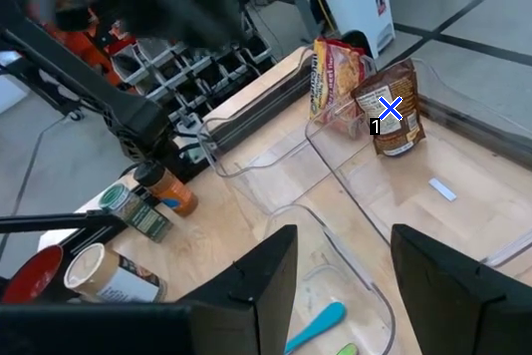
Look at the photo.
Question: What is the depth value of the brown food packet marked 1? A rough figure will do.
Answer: 39 centimetres

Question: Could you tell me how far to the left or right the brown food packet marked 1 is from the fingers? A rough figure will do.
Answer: Right: 8 centimetres

